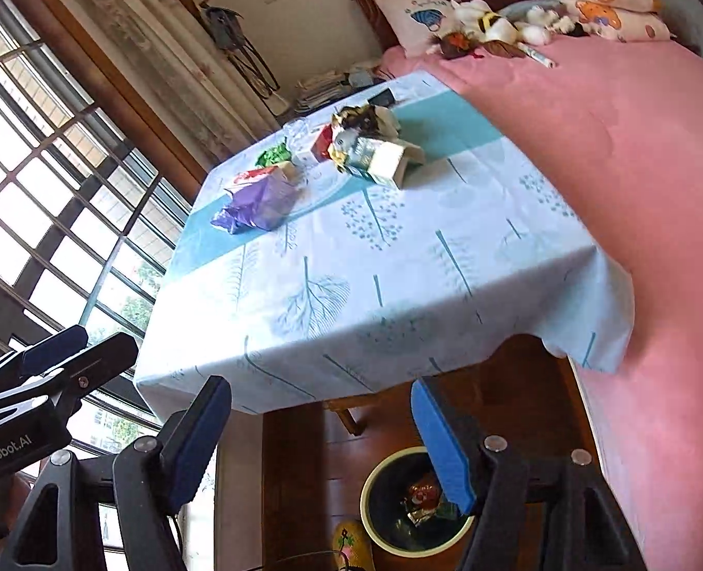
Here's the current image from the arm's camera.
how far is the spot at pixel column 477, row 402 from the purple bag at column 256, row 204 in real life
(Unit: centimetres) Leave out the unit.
74.3
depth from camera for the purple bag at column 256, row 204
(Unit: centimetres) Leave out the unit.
47.1
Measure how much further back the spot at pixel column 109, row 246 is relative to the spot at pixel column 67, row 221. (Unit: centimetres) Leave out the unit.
12.2
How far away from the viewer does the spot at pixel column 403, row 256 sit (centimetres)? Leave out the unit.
33.3
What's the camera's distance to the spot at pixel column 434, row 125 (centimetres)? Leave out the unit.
46.3
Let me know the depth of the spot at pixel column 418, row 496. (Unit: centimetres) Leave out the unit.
67.0
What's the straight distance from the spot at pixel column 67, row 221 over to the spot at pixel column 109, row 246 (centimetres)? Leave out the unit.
15.2
